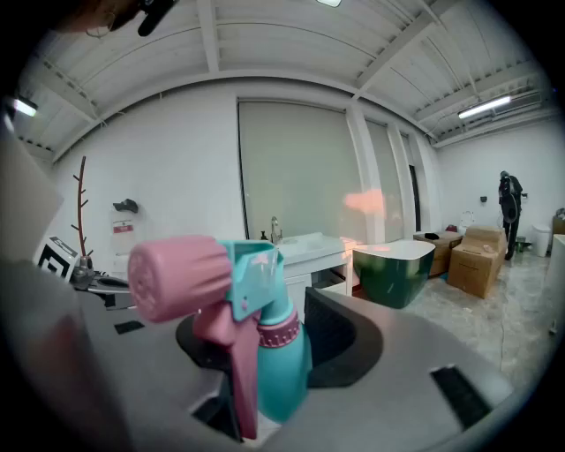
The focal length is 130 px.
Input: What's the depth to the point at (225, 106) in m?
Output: approximately 1.14 m
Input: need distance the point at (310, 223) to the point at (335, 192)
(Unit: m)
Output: approximately 0.54 m
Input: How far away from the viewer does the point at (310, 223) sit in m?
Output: approximately 1.51 m
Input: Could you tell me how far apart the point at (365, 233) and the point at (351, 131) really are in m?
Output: approximately 1.56 m
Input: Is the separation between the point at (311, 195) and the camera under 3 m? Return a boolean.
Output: true
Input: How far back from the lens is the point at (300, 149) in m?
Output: approximately 1.51 m
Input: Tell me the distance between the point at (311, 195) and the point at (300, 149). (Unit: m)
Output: approximately 0.59 m
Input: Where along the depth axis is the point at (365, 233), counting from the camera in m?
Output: approximately 1.71 m
